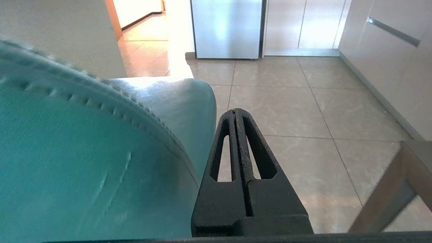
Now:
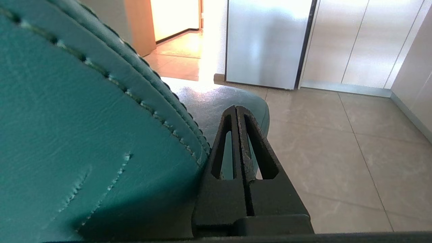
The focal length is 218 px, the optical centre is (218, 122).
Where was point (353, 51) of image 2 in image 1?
[304, 19]
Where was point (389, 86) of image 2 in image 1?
[336, 46]
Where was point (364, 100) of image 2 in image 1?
[318, 61]
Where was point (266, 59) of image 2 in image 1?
[231, 34]
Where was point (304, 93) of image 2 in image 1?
[268, 61]
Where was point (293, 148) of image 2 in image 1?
[262, 105]
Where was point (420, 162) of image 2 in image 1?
[359, 102]
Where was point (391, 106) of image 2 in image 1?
[339, 63]
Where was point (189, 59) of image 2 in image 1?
[158, 42]
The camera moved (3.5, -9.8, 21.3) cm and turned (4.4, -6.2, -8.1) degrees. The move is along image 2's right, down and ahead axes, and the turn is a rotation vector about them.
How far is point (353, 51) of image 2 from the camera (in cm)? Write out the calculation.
Same point in image 1: (304, 19)
Lens distortion: small
Without the rotation = (304, 19) rotated by (-4.4, 6.2, 8.1) degrees = (342, 49)
Disparity in x = 342 - 353 = -11 px
Pixels from centre = 342 - 218 = 124 px
Depth = (focal length · move right - pixels from centre · move ahead) / disparity = (218 · 3.5 - 124 · 21.3) / (-11) = (763 - 2641.2) / (-11) = -1878.2 / (-11) = 170.7 cm
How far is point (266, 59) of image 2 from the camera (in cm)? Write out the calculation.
Same point in image 1: (231, 34)
Lens distortion: small
Without the rotation = (231, 34) rotated by (-4.4, 6.2, 8.1) degrees = (265, 56)
Disparity in y = 56 - 59 = -3 px, too small to triangulate
Depth ≈ 184.1 cm
